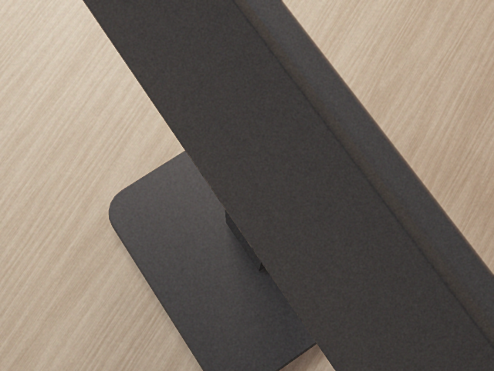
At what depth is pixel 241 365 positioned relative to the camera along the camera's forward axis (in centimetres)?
57.9

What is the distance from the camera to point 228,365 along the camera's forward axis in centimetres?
57.9

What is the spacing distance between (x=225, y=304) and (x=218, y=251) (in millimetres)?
49

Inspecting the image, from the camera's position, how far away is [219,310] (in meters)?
0.592

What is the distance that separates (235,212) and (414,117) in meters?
0.295

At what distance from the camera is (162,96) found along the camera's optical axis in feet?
1.389

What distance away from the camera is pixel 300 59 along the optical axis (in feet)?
0.553

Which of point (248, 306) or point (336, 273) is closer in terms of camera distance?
point (336, 273)

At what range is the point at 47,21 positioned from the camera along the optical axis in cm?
67.9

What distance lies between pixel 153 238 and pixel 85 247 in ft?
0.219

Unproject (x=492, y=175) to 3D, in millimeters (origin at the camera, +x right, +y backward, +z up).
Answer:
(240, -640, 9)

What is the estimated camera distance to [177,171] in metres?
0.627

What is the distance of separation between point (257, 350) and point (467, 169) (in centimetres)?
26.9

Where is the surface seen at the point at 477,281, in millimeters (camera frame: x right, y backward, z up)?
(54, -154, -23)

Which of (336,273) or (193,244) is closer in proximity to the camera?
(336,273)

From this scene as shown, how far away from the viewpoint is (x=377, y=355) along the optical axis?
0.287m

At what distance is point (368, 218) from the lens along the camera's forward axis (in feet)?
0.612

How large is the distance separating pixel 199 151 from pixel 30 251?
276mm

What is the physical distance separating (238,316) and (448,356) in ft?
1.338

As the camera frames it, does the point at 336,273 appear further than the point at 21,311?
No

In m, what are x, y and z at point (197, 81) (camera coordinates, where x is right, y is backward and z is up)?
(-0.022, -0.292, 0.046)
